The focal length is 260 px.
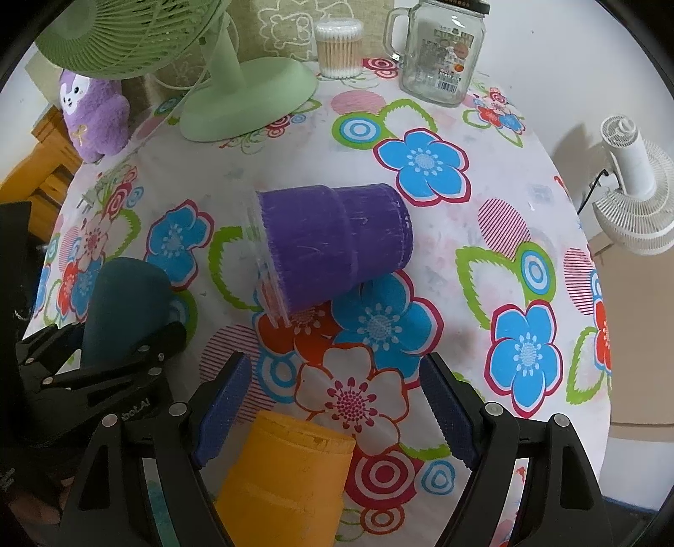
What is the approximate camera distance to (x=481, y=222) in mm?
174

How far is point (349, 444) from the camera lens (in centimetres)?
10.6

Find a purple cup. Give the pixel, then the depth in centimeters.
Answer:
(333, 244), 11.2 centimeters

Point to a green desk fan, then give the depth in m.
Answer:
(249, 97), 0.210 m

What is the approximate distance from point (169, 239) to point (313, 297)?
15.4 centimetres

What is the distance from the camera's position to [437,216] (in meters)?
0.18

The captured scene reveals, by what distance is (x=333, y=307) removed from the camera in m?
0.16

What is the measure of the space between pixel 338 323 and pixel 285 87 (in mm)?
250

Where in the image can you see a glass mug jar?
(438, 51)

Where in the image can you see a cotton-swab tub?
(339, 49)

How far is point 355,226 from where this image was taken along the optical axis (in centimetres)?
11.6

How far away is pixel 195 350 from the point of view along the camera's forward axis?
0.16 meters

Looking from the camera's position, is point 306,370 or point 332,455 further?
point 306,370

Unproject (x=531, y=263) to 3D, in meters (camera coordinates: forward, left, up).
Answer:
(0.163, -0.157, 0.020)

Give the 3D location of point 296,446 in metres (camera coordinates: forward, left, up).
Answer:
(0.097, 0.017, -0.069)

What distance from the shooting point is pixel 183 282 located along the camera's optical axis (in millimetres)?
174

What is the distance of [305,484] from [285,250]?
0.335 ft

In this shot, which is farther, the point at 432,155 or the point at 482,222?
the point at 432,155

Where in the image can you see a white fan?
(632, 198)

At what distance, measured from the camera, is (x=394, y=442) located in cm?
13.6

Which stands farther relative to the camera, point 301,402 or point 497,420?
point 301,402

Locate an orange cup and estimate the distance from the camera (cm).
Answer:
[287, 480], 8.8 cm

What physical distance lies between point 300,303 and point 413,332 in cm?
7.7
